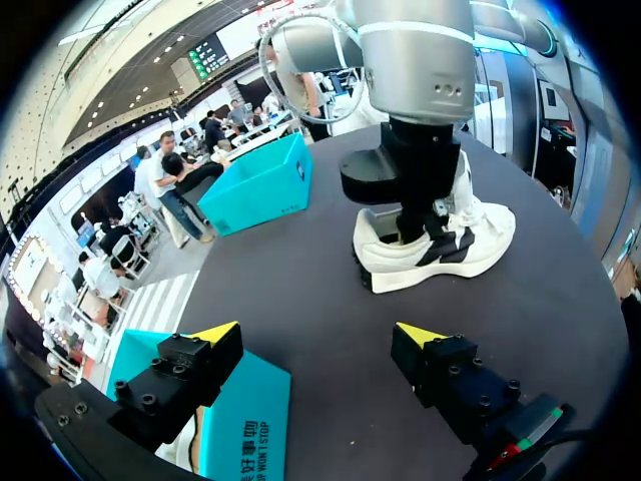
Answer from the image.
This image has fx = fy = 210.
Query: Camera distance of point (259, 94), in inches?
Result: 214.2
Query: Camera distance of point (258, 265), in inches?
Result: 18.3
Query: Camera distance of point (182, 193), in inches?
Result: 59.1
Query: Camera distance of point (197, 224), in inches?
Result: 99.0
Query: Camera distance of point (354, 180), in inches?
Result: 7.2
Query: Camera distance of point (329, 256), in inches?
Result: 16.1
